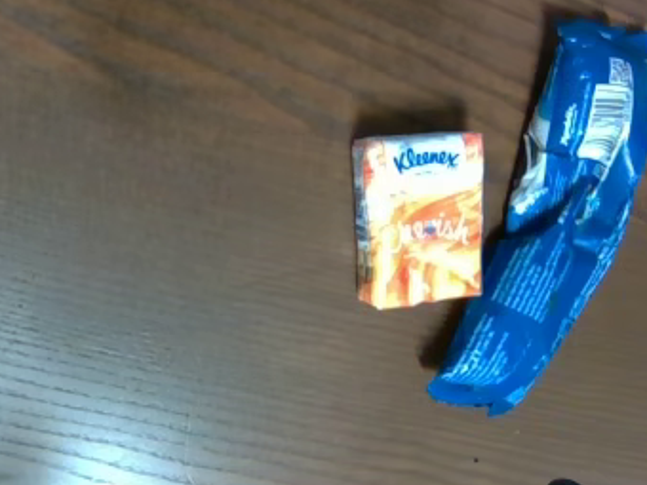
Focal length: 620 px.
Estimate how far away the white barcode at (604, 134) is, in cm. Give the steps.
Real size ≈ 3.2 cm
Opposite edges: (597, 160), (617, 87)
Apparent size = √((617 - 597)² + (160 - 87)²) = 76 px
Depth = focal length · real size / apparent size = 620 · 3.2 / 76 = 26.1 cm
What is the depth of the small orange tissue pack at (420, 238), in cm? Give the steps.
Real size ≈ 7.2 cm
Opposite edges: (416, 136), (423, 301)
Apparent size = √((423 - 416)² + (301 - 136)²) = 165 px
Depth = focal length · real size / apparent size = 620 · 7.2 / 165 = 27.1 cm
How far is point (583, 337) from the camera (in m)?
0.332
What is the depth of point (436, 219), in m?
0.268
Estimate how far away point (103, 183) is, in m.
0.264
